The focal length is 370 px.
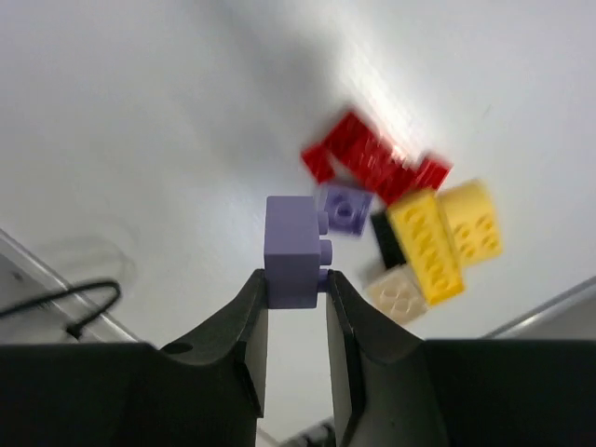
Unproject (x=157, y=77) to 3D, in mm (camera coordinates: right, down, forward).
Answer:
(-92, -94, 227)

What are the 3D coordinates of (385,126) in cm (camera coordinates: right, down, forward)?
(5.2, -6.6, 23.8)

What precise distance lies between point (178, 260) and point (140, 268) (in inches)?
1.29

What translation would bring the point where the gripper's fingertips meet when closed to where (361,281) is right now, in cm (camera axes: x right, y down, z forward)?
(4.8, 2.1, 14.1)

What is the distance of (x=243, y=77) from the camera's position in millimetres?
226

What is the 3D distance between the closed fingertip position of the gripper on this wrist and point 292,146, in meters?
0.12

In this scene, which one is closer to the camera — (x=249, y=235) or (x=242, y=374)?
(x=242, y=374)

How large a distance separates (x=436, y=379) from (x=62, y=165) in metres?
0.29

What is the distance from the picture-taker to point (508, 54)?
218 millimetres

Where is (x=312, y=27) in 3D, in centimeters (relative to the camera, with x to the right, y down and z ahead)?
(0.4, -11.8, 21.4)

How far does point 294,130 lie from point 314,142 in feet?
0.05

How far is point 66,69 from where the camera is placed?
22.5cm

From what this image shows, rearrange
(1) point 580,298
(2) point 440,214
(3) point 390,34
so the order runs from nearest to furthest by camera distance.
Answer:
1. (3) point 390,34
2. (2) point 440,214
3. (1) point 580,298

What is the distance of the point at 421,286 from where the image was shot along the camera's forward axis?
27.1cm

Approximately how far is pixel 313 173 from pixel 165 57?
0.379 ft

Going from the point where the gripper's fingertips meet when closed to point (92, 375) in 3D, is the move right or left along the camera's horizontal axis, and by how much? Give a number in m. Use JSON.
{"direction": "left", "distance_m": 0.016}

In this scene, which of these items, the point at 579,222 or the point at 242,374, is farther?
the point at 579,222

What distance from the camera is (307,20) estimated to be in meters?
0.21

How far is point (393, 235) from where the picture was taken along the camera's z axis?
0.27 meters

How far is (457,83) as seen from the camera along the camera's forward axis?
226 millimetres

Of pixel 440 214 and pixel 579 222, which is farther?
pixel 579 222

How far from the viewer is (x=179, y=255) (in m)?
0.28

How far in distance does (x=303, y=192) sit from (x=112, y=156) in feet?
0.44

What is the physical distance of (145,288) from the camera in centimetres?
29.5

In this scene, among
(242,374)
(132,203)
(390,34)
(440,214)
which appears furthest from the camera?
(132,203)

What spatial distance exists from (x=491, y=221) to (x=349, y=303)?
0.18 metres

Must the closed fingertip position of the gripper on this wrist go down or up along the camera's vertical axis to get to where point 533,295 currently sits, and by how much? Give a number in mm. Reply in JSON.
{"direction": "down", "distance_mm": 33}
